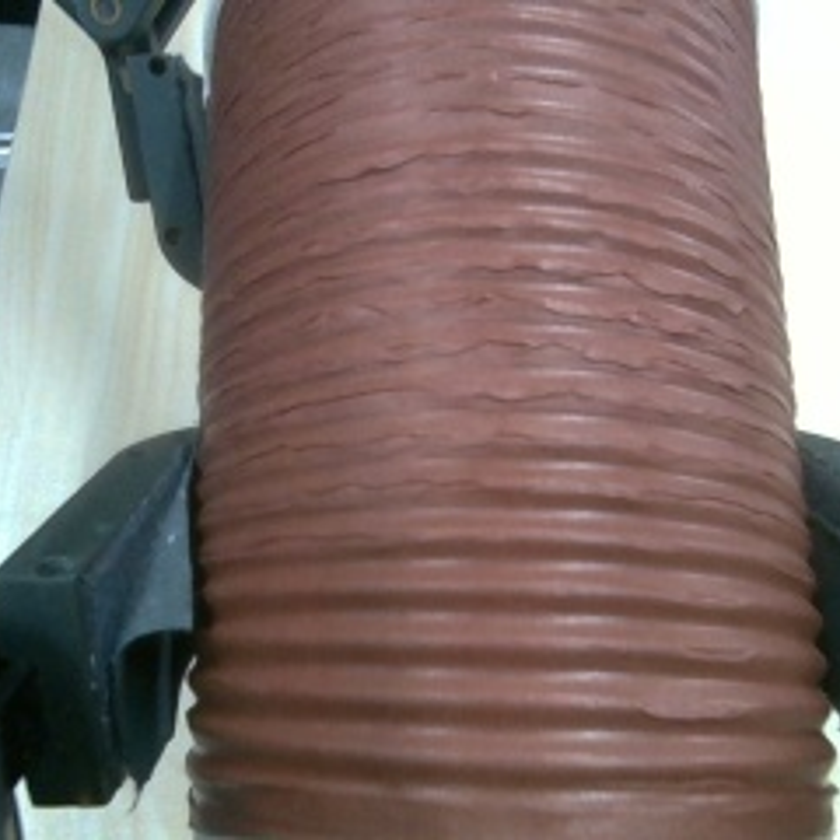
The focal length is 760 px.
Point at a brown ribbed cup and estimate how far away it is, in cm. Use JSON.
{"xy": [512, 659], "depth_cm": 5.8}
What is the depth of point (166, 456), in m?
0.083
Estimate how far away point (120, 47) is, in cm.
13.0
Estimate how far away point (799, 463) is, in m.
0.078
